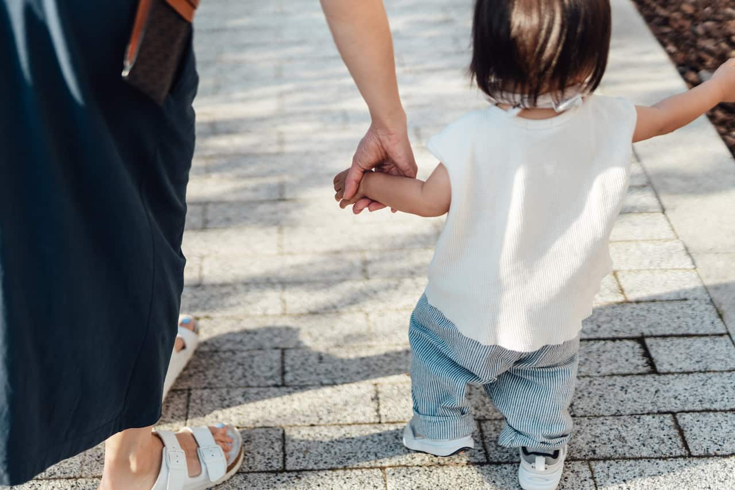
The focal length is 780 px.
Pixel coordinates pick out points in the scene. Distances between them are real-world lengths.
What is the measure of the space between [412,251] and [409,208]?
1.23 metres

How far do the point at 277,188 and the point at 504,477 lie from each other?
1710mm

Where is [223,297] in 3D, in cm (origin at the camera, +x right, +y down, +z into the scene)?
(-53, 19, 284)

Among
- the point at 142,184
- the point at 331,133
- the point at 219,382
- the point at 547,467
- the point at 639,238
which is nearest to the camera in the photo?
the point at 142,184

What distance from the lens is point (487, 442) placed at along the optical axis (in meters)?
2.27

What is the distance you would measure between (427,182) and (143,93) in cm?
66

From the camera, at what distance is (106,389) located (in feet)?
5.35

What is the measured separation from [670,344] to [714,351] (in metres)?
0.13

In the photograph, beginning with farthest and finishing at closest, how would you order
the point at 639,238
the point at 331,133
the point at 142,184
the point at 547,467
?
1. the point at 331,133
2. the point at 639,238
3. the point at 547,467
4. the point at 142,184

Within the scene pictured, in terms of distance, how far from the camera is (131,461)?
1974mm

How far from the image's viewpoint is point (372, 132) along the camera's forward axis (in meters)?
1.91

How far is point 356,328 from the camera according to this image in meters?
2.69

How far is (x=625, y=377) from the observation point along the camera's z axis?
8.04 feet

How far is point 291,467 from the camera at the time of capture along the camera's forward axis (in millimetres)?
2223

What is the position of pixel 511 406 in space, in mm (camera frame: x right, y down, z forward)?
(389, 438, 2104)

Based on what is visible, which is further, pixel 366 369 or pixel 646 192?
pixel 646 192

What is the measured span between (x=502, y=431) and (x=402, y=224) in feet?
3.85

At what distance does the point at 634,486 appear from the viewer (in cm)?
212

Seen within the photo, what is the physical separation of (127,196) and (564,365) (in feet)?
3.93

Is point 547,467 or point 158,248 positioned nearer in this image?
point 158,248

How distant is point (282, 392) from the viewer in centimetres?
245

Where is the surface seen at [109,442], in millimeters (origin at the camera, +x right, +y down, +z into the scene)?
(-636, 487, 1915)
